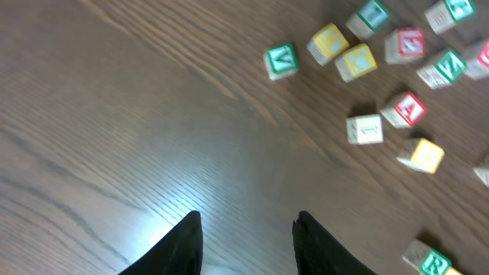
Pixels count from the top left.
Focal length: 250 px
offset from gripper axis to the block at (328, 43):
9.6cm right / 4.5cm up.
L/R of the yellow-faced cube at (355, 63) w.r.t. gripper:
Right.
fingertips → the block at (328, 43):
25.7cm.
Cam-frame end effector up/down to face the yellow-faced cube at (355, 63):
Up.
